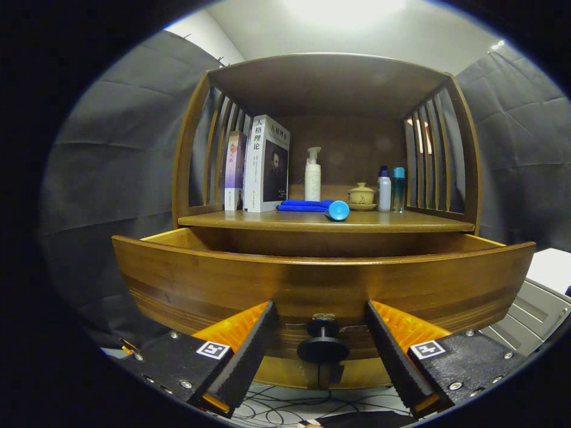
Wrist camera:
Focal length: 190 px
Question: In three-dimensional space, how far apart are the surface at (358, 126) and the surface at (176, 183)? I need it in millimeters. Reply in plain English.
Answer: Between the surface at (358, 126) and the surface at (176, 183), the distance is 575 mm.

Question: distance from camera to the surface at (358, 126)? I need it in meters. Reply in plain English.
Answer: The surface at (358, 126) is at a depth of 0.565 m.

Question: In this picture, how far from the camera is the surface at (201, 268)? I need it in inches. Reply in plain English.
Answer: From the lens, the surface at (201, 268) is about 6.1 in away.

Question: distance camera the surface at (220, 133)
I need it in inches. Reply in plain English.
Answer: From the lens, the surface at (220, 133) is about 18.1 in away.

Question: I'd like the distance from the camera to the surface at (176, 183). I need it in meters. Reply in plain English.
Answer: The distance between the lens and the surface at (176, 183) is 0.321 m.

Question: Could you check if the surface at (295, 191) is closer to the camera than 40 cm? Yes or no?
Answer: no

